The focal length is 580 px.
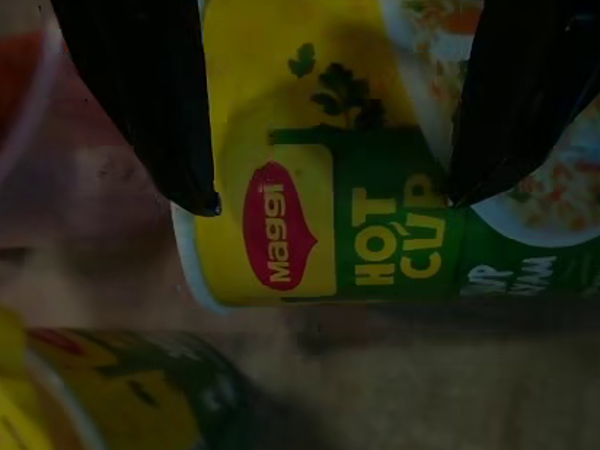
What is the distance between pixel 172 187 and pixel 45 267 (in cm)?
15.3

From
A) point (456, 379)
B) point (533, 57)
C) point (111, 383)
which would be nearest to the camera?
point (533, 57)

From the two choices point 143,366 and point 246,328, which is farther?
point 246,328

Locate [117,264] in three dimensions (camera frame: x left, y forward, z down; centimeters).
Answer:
(7.2, 22.3, 1.6)

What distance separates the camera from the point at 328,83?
127 mm

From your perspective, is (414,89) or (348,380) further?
(348,380)

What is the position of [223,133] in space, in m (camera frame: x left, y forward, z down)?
(0.016, 0.124, -0.019)

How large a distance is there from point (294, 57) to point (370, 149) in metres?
0.03

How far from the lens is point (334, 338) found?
19.7 centimetres

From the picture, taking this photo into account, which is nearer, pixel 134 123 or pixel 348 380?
pixel 134 123

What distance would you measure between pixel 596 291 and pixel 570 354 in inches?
1.93

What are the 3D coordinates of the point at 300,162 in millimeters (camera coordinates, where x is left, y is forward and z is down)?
(0, 123, -13)

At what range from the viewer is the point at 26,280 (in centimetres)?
23.6

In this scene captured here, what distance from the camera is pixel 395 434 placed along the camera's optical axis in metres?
0.19

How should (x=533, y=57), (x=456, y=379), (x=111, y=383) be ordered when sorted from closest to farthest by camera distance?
1. (x=533, y=57)
2. (x=111, y=383)
3. (x=456, y=379)

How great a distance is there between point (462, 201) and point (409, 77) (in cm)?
3.0

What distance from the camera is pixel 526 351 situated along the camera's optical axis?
0.18 m

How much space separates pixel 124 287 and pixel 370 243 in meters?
0.13

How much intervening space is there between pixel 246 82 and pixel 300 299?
0.05m

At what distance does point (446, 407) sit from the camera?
0.19 metres

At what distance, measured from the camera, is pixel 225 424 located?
17.2 centimetres

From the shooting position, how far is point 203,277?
0.13 m

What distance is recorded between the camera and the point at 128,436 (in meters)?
0.11
